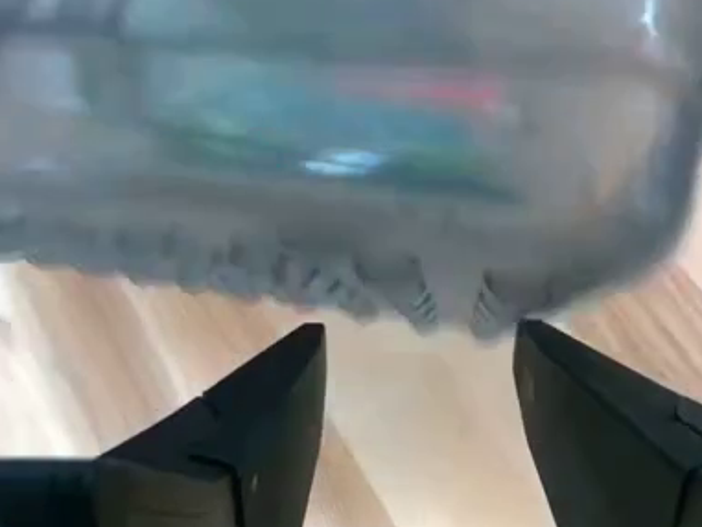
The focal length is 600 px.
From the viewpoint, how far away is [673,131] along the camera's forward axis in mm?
219

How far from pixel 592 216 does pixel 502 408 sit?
0.077 m

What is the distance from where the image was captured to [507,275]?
212 millimetres

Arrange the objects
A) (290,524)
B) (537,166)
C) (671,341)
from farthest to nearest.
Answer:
(537,166) → (671,341) → (290,524)

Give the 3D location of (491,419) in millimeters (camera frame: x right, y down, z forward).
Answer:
(48, 53, 202)

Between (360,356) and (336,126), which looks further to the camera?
(336,126)

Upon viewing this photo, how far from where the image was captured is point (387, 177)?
0.740ft

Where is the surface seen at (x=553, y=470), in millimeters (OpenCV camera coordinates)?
(30, 31, 88)

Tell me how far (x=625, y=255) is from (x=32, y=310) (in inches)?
8.79

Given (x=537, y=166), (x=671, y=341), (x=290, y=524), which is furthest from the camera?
(x=537, y=166)

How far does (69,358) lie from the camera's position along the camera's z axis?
0.227 meters

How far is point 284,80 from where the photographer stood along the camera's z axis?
0.242m

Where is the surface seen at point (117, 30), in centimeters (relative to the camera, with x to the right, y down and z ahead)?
(-10.2, -10.1, 25.9)

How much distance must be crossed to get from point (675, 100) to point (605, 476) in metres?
0.196

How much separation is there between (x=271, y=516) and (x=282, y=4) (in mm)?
227

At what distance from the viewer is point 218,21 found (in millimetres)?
253

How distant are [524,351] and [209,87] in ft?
0.626

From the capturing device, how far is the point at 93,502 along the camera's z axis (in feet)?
0.117

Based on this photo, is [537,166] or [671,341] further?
[537,166]

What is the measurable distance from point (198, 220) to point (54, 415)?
88 mm

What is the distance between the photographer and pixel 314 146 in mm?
233

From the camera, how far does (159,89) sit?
0.248 metres

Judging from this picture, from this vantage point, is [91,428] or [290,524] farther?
[91,428]
